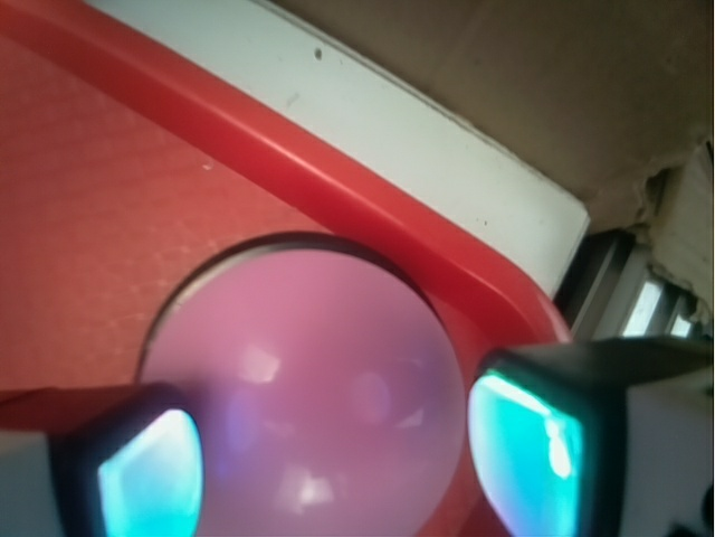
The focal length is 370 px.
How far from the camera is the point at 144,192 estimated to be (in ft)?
0.362

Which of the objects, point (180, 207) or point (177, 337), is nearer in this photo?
point (177, 337)

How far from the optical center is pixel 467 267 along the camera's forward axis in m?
0.103

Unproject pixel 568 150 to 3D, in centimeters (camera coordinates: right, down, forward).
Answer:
(7.8, -4.2, 12.1)

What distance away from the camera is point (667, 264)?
0.113 metres

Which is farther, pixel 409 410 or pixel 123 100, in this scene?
pixel 123 100

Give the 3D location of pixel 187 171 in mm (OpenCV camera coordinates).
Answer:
(-47, -32, 113)

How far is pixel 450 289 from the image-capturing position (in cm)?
11.2

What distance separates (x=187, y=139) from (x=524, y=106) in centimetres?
10.8

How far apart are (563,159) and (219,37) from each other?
0.127 metres

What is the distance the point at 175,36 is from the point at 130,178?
53 mm

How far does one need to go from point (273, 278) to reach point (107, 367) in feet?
0.215

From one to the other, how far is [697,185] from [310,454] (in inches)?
6.28

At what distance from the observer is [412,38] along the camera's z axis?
114 mm

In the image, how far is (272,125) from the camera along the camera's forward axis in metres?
0.100

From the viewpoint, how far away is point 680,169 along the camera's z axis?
11.9cm

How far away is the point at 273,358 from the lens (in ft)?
0.245

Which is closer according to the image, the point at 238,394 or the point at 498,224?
the point at 238,394

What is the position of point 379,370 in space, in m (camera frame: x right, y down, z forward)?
(0.008, 0.020, 0.077)

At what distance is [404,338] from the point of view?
0.080 meters

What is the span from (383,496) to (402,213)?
0.227 ft
